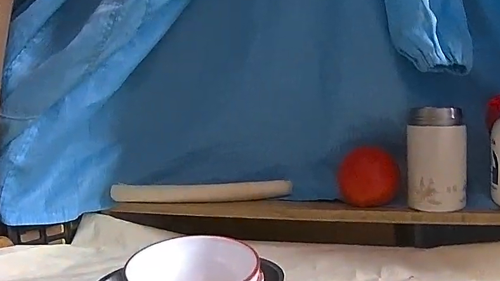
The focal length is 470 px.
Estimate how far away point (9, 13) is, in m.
0.447
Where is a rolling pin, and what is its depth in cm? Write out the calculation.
Pixel: (200, 189)
Endpoints: (110, 195), (290, 190)
Apparent size = √((290 - 110)² + (195 - 190)²) = 180 px
Actual size ≈ 24.1 cm
Depth = focal length · actual size / apparent size = 470 · 24.1 / 180 = 62.9 cm
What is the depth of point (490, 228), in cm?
48.6
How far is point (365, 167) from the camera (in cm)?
52.0
